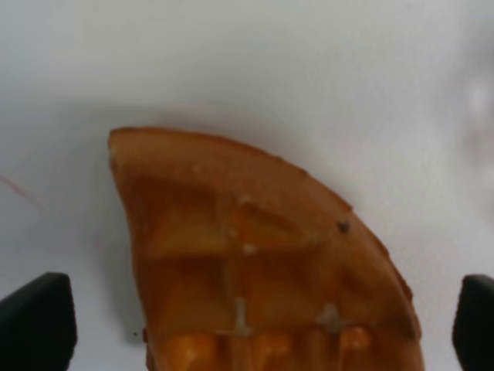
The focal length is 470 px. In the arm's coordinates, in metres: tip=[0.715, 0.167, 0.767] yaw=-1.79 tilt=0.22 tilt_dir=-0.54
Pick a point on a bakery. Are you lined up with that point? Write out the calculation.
Bakery: at (255, 263)
Spot straight below the gripper: (264, 302)
Offset right in the image ≈ -0.003 m
Offset up in the image ≈ 0.015 m
Image right, in the arm's axes = (cos(yaw), sin(yaw)) = (cos(-1.79), sin(-1.79)) = (-0.217, -0.976)
Image up, in the arm's axes = (-sin(yaw), cos(yaw)) = (0.976, -0.217)
Move = offset right × image right + offset up × image up = -0.003 × (-0.217, -0.976) + 0.015 × (0.976, -0.217) = (0.015, 0.000) m
Target = tip + move = (0.715, 0.167) + (0.015, 0.000) = (0.730, 0.167) m
Distance to move = √(0.015² + 0.000²) = 0.015 m
Lined up (within 0.02 m)? 0.015 < 0.02, so yes
